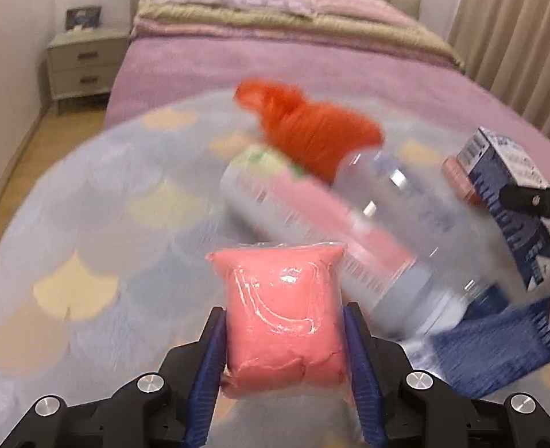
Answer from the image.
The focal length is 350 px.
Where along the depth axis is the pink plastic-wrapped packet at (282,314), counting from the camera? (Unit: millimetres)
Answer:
Depth: 116 millimetres.
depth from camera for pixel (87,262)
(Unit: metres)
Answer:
I'd say 0.212 metres.
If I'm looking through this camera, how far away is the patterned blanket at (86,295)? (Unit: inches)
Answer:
I'd say 7.6 inches.
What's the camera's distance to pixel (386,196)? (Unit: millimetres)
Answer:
Roughly 244 millimetres from the viewpoint.
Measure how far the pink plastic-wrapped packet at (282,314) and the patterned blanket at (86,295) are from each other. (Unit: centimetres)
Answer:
Estimated: 14.3 centimetres.
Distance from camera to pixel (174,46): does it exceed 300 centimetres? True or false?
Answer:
False
